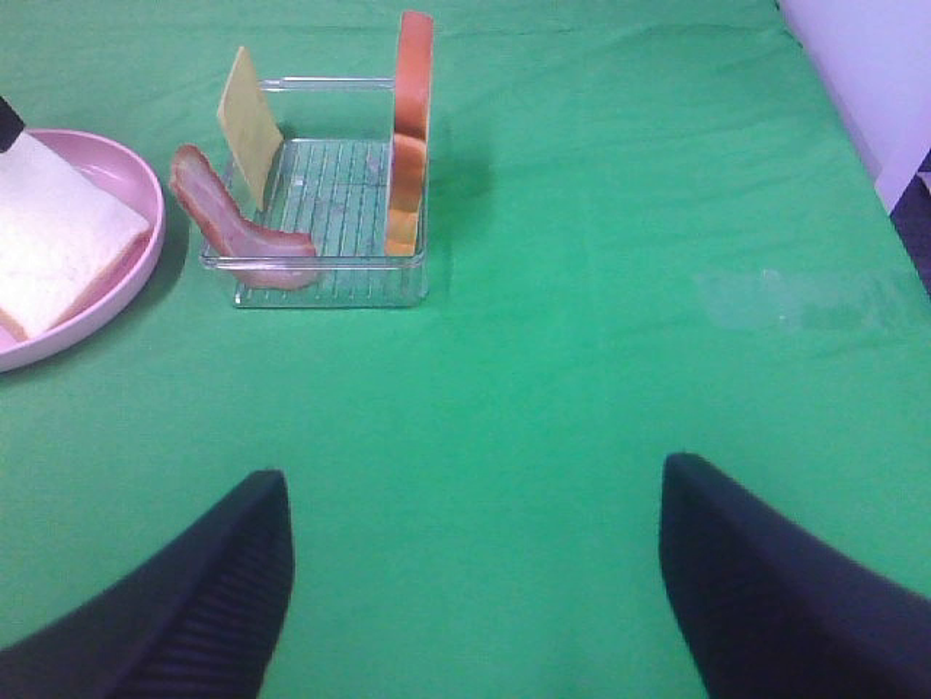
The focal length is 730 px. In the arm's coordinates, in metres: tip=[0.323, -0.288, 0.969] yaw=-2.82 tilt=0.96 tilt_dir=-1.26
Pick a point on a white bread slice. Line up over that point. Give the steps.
White bread slice: pixel (69, 232)
Spot straight below the gripper: below the image
Offset right in the image ≈ -0.240 m
Offset up in the image ≈ 0.272 m
Image right, in the arm's axes = (cos(yaw), sin(yaw)) = (cos(-2.82), sin(-2.82)) = (-0.949, -0.316)
Image up, in the arm's axes = (-sin(yaw), cos(yaw)) = (0.316, -0.949)
Move = offset right · image right + offset up · image up = -0.240 · (-0.949, -0.316) + 0.272 · (0.316, -0.949) = (0.314, -0.182) m
New position = tip + move = (0.323, -0.288) + (0.314, -0.182) = (0.637, -0.470) m
Length of the move = √(0.314² + (-0.182)²) = 0.363 m
Already lined up (within 0.02 m)? 0.363 ≥ 0.02, so no
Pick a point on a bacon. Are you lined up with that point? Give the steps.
Bacon: pixel (234, 236)
Spot straight below the gripper: below the image
Offset right in the image ≈ -0.130 m
Offset up in the image ≈ 0.255 m
Image right, in the arm's axes = (cos(yaw), sin(yaw)) = (cos(-2.82), sin(-2.82)) = (-0.949, -0.316)
Image up, in the arm's axes = (-sin(yaw), cos(yaw)) = (0.316, -0.949)
Move = offset right · image right + offset up · image up = -0.130 · (-0.949, -0.316) + 0.255 · (0.316, -0.949) = (0.204, -0.201) m
New position = tip + move = (0.323, -0.288) + (0.204, -0.201) = (0.527, -0.489) m
Length of the move = √(0.204² + (-0.201)²) = 0.286 m
Lined up (within 0.02 m)? 0.286 ≥ 0.02, so no
